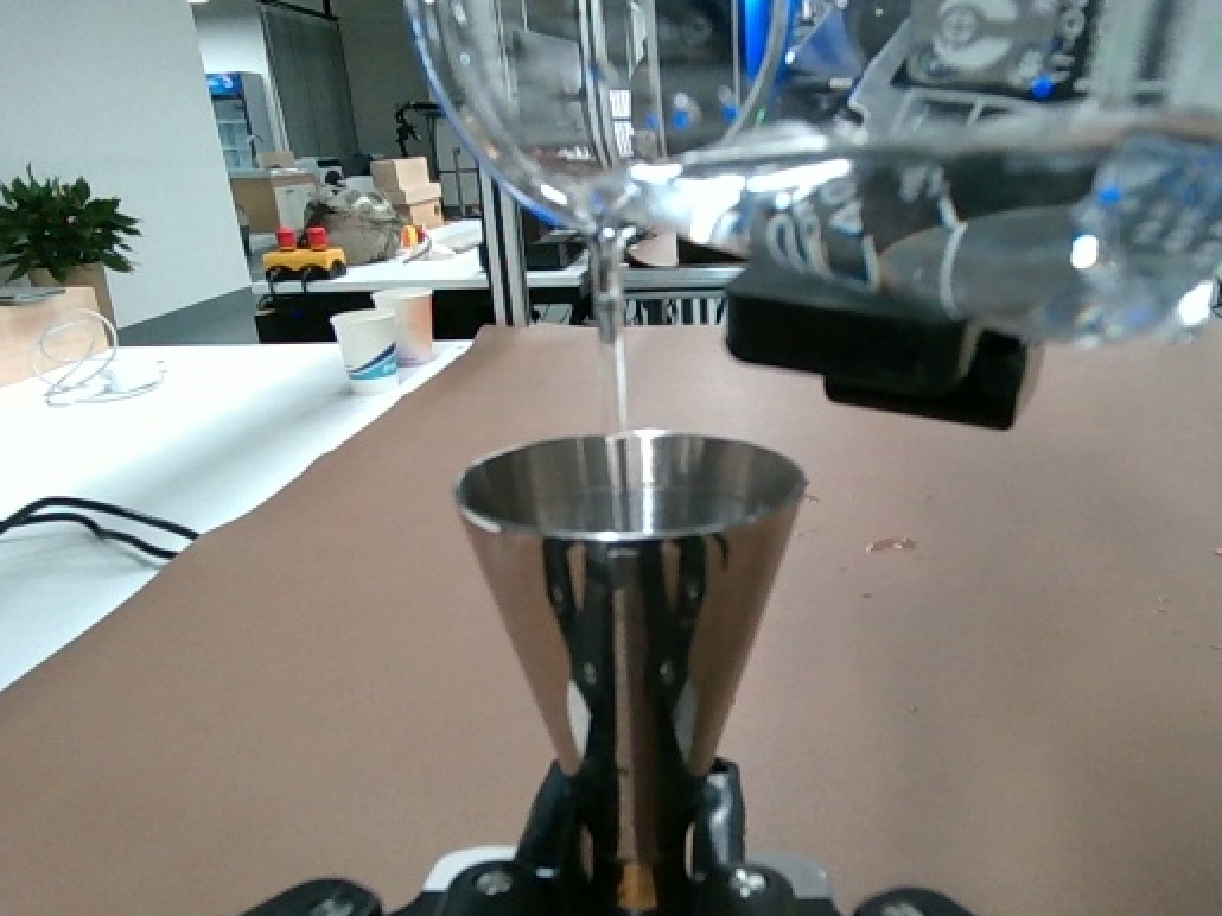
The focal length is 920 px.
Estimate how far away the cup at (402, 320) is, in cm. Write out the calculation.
True span ≈ 9.5 cm
Edges: (401, 287), (405, 363)
Span in the image = √((405 − 401)² + (363 − 287)²) = 76 px
Distance from the camera = focal length × true span / span in the image = 920 × 9.5 / 76 = 115.0 cm
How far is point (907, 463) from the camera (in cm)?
73.1
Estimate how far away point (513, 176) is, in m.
0.128
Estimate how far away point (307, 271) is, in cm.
185.6
